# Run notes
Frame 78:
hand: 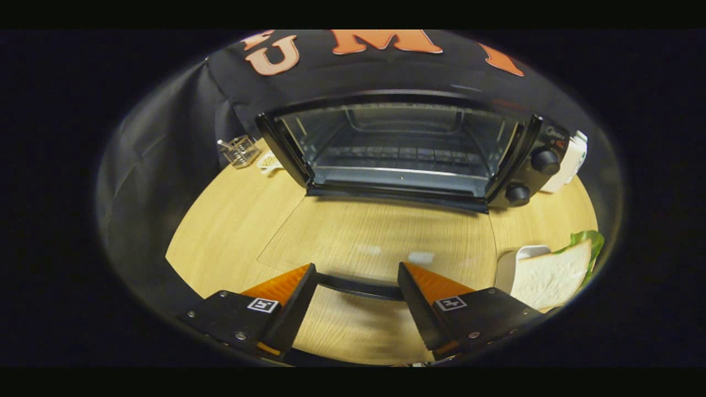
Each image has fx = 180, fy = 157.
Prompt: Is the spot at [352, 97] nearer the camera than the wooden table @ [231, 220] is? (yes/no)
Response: Yes.

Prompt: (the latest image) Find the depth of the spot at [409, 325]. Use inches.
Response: 6.3 in.

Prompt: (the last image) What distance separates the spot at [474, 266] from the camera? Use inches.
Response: 7.3 in.

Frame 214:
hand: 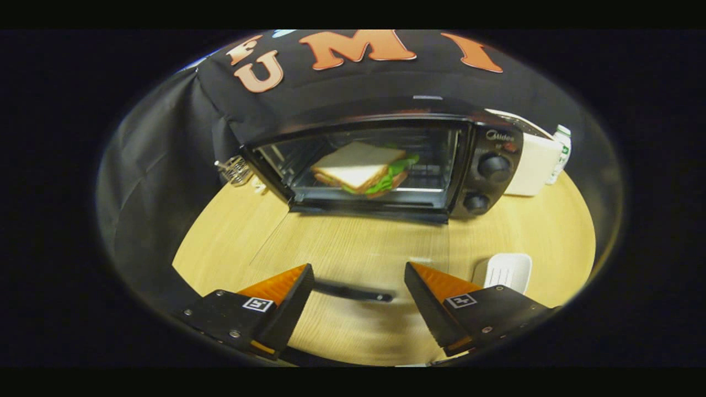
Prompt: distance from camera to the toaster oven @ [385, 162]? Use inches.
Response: 10.3 in.

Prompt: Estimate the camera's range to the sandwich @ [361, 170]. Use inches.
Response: 10.4 in.

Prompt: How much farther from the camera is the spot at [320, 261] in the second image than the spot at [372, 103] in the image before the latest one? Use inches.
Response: 4.4 in.

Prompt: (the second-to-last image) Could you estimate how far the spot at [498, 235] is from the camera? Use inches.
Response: 7.9 in.

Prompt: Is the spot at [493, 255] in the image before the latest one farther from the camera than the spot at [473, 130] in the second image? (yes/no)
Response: Yes.

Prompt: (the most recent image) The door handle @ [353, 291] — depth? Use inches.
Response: 8.7 in.

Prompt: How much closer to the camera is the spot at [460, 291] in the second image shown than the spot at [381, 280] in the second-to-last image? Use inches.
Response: 4.8 in.

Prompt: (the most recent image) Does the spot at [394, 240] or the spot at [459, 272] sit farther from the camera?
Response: The spot at [394, 240].

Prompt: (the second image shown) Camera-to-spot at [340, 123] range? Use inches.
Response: 6.8 in.

